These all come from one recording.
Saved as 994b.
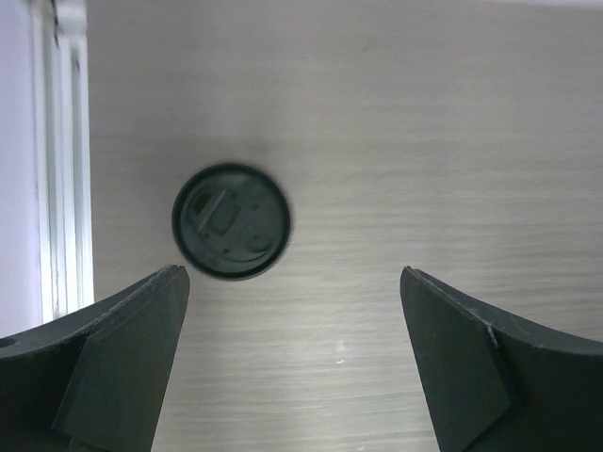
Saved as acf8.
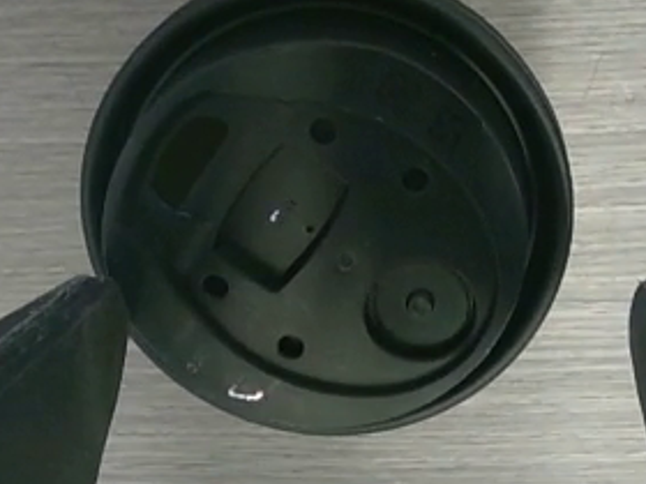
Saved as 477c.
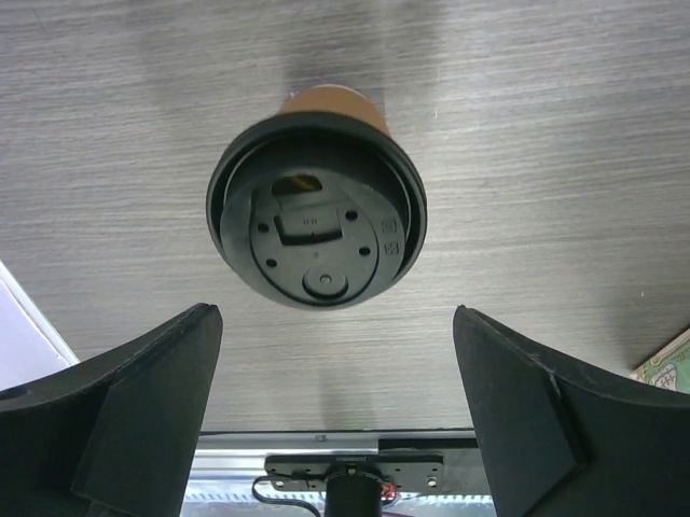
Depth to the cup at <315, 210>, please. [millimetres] 155 mm
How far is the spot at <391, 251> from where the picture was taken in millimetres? 163 mm
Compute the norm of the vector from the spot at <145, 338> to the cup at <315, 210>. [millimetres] 73 mm
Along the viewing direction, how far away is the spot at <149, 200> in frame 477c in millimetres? 274 mm
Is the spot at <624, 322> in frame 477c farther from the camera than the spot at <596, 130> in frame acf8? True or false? true
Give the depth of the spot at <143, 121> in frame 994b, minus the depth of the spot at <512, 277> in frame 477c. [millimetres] 48 mm
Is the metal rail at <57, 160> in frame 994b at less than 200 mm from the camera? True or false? false
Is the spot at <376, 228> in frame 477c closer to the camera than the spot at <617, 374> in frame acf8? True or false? true
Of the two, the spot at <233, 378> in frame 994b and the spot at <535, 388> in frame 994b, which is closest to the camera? the spot at <535, 388> in frame 994b
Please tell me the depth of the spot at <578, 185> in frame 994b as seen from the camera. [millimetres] 407 mm
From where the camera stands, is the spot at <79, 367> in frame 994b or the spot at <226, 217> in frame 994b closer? the spot at <79, 367> in frame 994b
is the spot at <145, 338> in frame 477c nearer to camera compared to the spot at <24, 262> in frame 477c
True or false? true
